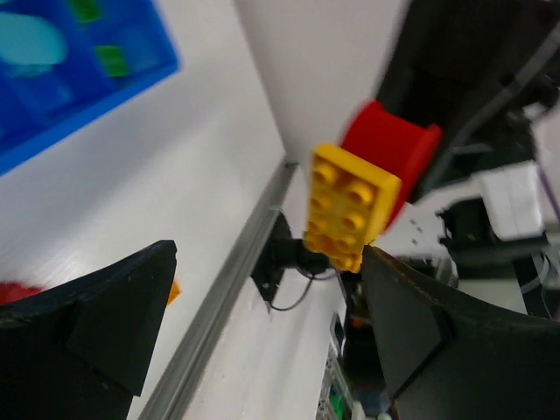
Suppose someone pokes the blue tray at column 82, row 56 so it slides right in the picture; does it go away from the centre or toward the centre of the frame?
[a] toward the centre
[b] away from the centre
[a] toward the centre
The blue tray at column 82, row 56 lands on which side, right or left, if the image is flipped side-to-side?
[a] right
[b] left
[a] right
